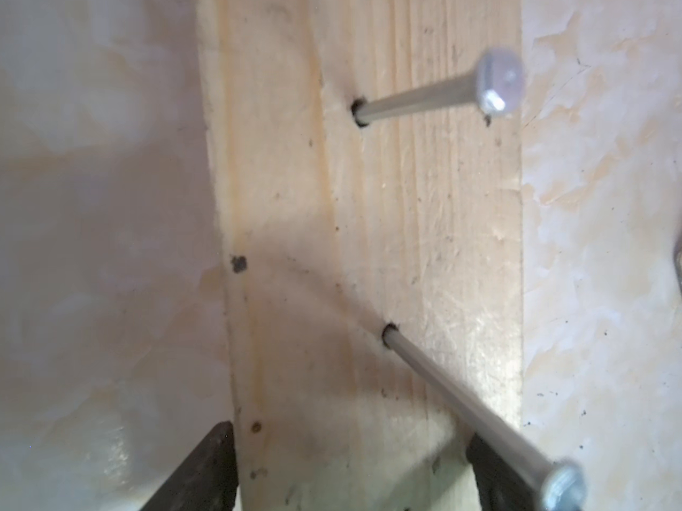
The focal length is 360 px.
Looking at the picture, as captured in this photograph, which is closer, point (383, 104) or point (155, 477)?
point (383, 104)

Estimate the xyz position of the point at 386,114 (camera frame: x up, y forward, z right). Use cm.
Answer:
(2.7, 7.2, 0.9)

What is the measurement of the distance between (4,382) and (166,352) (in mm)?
37

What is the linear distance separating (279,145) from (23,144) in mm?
68

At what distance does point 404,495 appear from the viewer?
88 mm

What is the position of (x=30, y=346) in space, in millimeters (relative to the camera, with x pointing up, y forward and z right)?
(-22, 95, -79)

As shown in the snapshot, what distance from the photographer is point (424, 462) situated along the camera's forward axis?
89 mm

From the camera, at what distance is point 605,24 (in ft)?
0.492

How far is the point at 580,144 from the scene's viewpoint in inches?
6.00

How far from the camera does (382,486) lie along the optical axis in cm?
8.6

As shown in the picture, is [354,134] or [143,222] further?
[143,222]

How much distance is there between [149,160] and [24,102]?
29mm

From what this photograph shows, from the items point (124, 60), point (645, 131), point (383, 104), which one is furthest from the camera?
point (645, 131)

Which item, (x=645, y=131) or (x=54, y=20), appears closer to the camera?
(x=54, y=20)

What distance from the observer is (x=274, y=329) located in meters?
0.074

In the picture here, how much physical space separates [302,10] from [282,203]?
3.7 centimetres

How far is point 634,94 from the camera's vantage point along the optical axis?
0.528 feet

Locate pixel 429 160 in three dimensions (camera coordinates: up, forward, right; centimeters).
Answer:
(2.1, 8.4, 2.1)

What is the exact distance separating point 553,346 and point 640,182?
0.288ft

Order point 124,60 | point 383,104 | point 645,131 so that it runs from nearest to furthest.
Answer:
point 383,104, point 124,60, point 645,131

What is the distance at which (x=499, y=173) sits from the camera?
9.1 cm

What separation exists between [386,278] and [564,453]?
15.5 centimetres

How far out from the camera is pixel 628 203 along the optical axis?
167 mm
